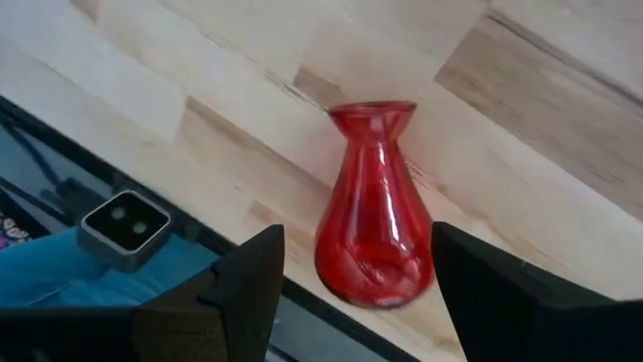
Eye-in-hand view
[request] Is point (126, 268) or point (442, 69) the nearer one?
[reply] point (442, 69)
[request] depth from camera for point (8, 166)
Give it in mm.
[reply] 293 millimeters
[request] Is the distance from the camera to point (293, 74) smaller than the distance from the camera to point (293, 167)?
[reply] yes
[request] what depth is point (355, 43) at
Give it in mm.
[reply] 169 millimeters
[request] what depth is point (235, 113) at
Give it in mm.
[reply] 206 millimeters
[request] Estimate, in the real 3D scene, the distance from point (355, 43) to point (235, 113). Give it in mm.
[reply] 86 millimeters
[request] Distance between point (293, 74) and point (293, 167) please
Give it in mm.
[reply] 59 millimeters
